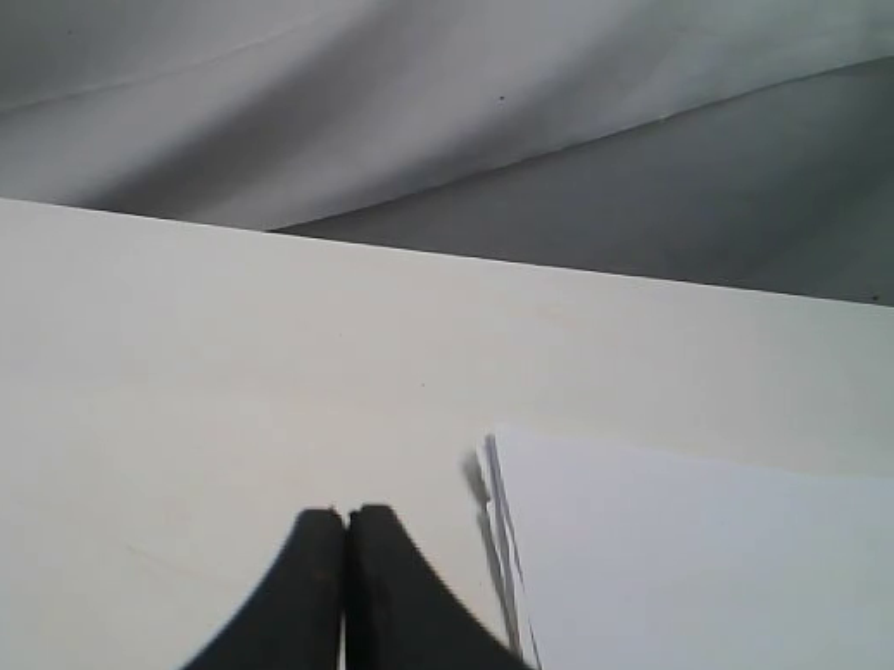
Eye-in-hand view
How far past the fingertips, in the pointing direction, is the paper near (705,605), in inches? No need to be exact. I'd say 9 in.
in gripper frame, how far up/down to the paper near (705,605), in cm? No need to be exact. You'd move 16 cm down.
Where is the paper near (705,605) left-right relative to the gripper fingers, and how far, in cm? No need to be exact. Approximately 16 cm to the right.
